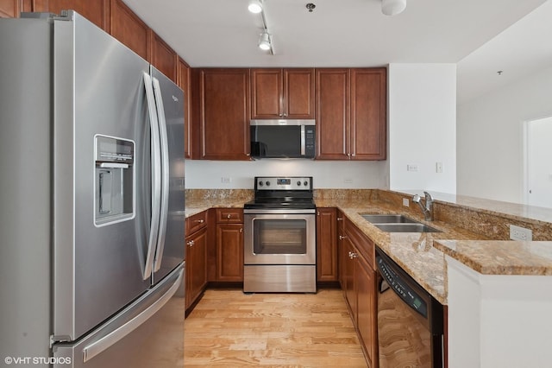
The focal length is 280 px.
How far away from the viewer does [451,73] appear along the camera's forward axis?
313cm

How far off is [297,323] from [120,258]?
69.6 inches

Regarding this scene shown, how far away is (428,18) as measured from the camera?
2189 millimetres

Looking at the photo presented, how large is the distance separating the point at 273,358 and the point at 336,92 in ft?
8.84

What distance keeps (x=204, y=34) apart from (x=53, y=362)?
2427 millimetres

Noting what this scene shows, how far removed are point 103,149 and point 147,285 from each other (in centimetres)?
60

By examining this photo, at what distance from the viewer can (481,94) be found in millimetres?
4945

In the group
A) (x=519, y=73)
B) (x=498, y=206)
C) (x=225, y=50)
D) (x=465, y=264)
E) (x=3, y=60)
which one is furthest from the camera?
(x=519, y=73)

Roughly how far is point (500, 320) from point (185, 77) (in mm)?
3252

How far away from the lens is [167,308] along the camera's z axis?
1.35 meters

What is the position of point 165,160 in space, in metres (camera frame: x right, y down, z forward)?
(-0.49, -0.10, 1.24)

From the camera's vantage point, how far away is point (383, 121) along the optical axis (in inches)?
127

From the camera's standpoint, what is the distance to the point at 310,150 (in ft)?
10.4

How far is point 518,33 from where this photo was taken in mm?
2824

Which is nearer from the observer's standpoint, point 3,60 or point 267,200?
point 3,60

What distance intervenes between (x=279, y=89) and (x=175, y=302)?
2.52m

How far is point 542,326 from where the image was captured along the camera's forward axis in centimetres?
56

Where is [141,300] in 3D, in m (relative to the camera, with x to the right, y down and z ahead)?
(-0.55, 0.47, 1.14)

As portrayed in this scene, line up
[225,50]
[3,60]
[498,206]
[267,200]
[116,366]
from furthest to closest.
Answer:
[267,200], [225,50], [498,206], [116,366], [3,60]

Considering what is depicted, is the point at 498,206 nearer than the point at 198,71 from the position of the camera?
Yes

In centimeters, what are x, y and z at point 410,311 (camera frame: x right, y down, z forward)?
(48, 46, 101)

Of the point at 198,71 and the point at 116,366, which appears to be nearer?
the point at 116,366

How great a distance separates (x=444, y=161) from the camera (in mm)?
3139
